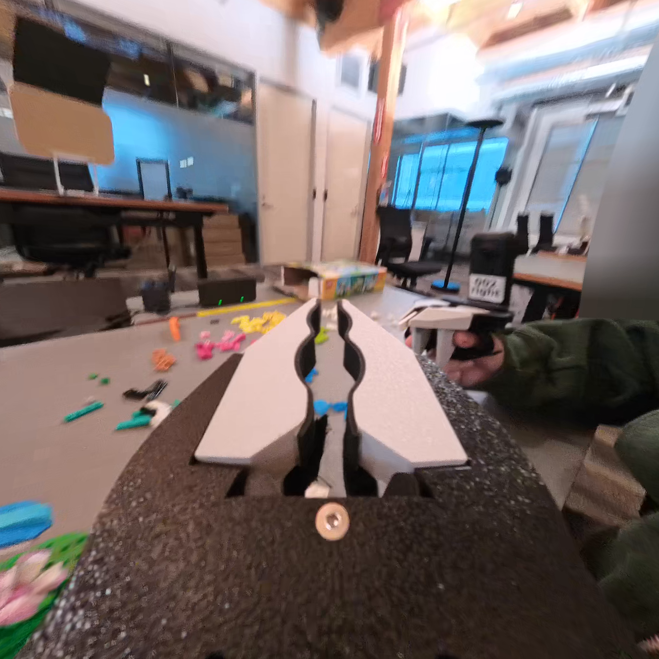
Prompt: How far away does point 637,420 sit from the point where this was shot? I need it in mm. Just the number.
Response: 211

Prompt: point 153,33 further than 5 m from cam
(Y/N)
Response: N.

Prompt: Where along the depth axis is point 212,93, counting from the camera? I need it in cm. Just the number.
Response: 330.3

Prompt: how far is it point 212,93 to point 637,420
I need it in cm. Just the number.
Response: 453.3

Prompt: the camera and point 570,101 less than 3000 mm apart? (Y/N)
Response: N.

